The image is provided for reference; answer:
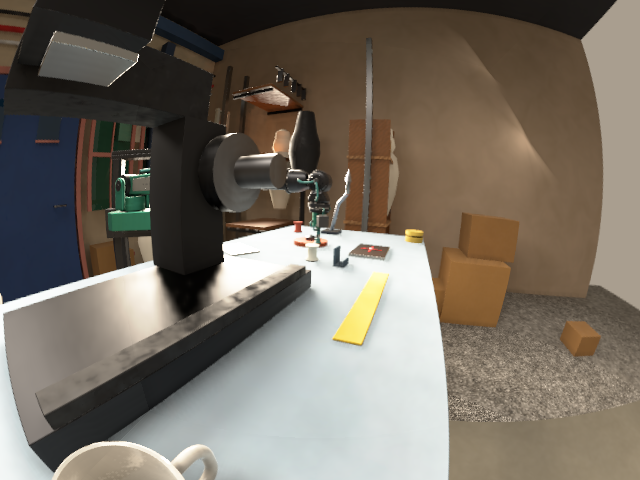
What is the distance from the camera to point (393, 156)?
8.567ft

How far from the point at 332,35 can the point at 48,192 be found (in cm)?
405.8

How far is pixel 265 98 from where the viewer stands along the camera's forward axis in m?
2.732

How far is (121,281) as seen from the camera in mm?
428

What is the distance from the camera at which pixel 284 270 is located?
1.766 ft

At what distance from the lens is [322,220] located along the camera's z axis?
0.751 m

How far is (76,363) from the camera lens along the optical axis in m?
0.171

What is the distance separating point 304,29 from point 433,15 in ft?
6.281

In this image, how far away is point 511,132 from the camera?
222.9 centimetres

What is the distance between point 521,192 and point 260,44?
4.376 meters

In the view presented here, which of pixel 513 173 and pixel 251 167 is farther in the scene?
pixel 513 173

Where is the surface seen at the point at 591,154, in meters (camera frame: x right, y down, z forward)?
(3.566, -1.123, 1.769)

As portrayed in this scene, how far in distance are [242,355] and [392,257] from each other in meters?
0.753

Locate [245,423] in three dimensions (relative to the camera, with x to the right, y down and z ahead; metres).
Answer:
(-0.079, 0.193, 0.209)

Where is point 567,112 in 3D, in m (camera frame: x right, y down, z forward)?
(3.208, -1.653, 1.818)

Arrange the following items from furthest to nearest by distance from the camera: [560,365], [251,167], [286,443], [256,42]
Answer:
1. [256,42]
2. [560,365]
3. [251,167]
4. [286,443]

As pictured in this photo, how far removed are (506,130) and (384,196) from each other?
6.070ft

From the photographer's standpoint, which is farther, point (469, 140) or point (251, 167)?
point (469, 140)

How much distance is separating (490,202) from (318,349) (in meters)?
2.992

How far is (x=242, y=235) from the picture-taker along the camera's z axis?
3.801 m

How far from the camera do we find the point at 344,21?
267.1 centimetres

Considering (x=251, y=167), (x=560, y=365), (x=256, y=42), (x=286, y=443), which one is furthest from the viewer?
(x=256, y=42)
